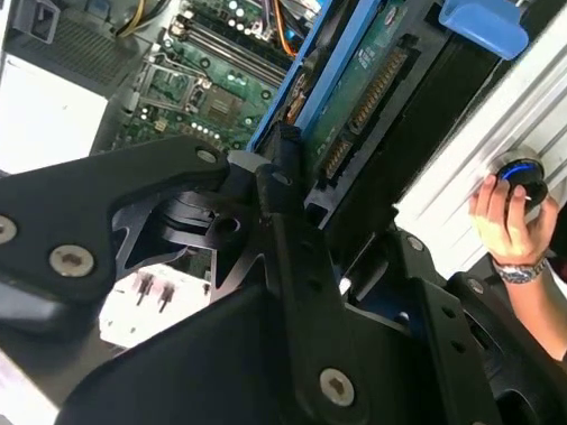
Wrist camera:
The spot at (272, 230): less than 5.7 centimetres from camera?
Nope.
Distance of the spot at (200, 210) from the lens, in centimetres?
The camera is 10.8 centimetres from the spot at (200, 210).
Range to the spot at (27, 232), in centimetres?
It's roughly 6.9 centimetres from the lens.
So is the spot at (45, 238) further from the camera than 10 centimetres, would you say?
Nope.
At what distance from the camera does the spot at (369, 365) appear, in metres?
Close to 0.080 metres.
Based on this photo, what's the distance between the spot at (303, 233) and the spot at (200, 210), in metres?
Looks like 0.028 metres.
